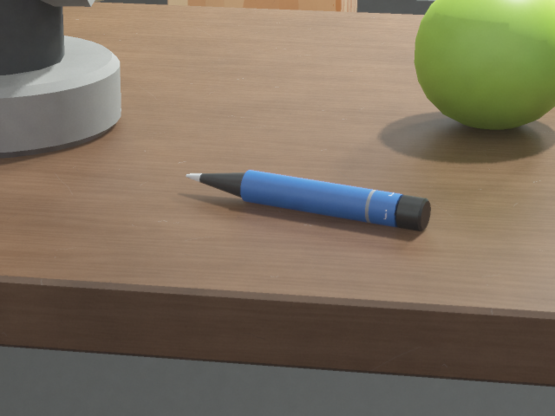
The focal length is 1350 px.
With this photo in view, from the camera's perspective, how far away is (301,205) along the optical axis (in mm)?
582

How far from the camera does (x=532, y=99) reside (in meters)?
0.680

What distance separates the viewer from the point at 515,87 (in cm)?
67.4

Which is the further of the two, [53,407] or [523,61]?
[53,407]

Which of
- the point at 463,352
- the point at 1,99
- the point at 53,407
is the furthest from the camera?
the point at 53,407

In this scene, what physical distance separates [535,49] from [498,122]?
44 millimetres

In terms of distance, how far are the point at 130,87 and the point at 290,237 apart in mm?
262

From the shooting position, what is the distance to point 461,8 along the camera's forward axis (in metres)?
0.680

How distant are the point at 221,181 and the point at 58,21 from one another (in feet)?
0.495

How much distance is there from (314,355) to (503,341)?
0.230 ft

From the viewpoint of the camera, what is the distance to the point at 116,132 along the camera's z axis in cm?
70.1

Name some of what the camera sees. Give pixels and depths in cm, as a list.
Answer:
- marker (323,198): 57.6 cm

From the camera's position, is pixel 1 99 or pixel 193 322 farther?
pixel 1 99

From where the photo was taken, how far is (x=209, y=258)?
0.535 meters

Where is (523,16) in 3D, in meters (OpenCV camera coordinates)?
(0.122, -0.095, 0.672)

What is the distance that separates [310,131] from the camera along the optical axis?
70.7 centimetres

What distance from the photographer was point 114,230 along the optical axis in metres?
0.563

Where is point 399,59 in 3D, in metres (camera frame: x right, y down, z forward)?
(0.078, -0.095, 0.866)
